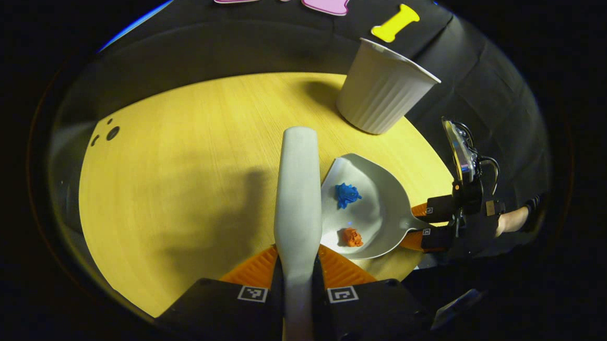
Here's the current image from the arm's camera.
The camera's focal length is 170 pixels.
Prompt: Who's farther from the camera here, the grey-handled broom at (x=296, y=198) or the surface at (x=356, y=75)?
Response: It would be the surface at (x=356, y=75).

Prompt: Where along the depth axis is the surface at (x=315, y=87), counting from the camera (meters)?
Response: Maybe 0.476 m.

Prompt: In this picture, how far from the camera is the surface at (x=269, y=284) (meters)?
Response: It's roughly 0.078 m from the lens.

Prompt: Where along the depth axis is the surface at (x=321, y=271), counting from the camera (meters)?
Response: 0.095 m or so.

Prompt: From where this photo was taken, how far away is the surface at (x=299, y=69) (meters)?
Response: Roughly 0.458 m.

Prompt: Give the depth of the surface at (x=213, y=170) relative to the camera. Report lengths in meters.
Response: The surface at (x=213, y=170) sits about 0.256 m away.

